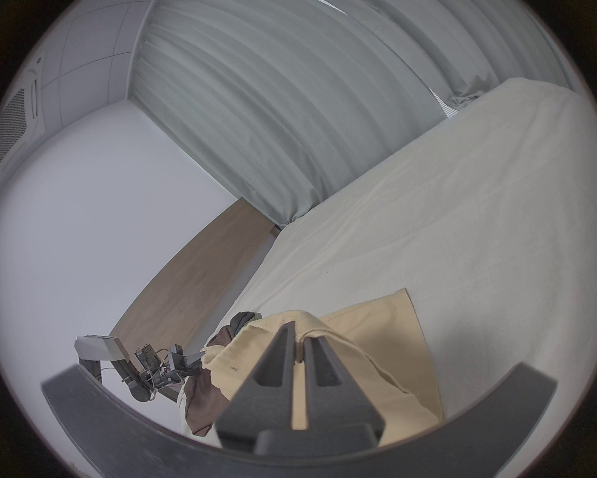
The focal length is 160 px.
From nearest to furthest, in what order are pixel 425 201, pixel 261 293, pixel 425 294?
pixel 425 294 < pixel 425 201 < pixel 261 293

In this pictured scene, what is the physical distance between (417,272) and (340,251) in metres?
0.254

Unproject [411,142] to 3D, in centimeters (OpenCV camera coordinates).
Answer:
(58.9, -50.1, 64.2)

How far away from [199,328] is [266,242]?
0.809 m

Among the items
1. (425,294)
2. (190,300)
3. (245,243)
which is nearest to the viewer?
(425,294)

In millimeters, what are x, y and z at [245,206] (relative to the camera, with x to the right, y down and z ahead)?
(-454, -291, 1344)

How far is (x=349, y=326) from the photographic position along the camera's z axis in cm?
26.3

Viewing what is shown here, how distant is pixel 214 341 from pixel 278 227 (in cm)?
107.1

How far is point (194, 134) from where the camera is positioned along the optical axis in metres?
1.077

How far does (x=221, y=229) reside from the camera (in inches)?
45.09

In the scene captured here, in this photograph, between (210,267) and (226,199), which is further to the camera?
(226,199)

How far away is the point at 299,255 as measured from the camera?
2.299 feet

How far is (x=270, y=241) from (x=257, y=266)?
0.267 meters

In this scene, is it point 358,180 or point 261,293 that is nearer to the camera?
point 261,293

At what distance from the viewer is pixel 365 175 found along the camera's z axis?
2.783 feet

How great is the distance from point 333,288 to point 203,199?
1270 millimetres

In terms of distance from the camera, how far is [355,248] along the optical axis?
0.430 metres

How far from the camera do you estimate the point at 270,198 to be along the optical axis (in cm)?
129.4

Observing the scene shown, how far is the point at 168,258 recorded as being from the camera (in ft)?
2.881

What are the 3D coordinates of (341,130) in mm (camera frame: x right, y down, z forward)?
(248, -618, 785)

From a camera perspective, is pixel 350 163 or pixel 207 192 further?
pixel 207 192

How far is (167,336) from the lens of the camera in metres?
0.656

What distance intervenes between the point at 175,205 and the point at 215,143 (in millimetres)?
579
